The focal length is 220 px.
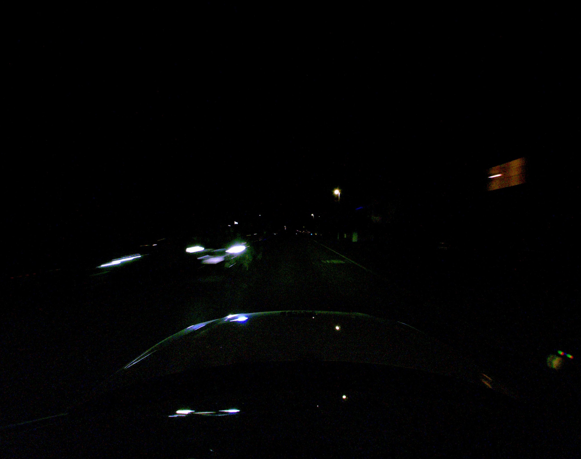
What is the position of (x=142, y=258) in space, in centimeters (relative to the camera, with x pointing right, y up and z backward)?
(-460, -89, -658)

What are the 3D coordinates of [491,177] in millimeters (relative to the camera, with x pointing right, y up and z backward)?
(11311, 2861, -12513)

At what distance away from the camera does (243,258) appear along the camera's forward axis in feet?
25.3

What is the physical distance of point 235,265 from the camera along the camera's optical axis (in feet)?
25.7

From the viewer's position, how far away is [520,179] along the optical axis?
375 inches

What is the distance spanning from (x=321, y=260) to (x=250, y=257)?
11.7 feet

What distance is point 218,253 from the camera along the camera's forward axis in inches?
298

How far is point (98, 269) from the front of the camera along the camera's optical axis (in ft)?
16.9

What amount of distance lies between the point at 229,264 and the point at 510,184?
12759 mm

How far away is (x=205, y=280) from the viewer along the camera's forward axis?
6.62 meters

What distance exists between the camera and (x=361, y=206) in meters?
28.8

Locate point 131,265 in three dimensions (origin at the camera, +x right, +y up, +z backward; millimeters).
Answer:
(-4596, -1025, -6105)

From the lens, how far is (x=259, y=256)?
36.0 feet

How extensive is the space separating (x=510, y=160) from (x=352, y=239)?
56.0ft

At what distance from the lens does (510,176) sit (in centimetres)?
989
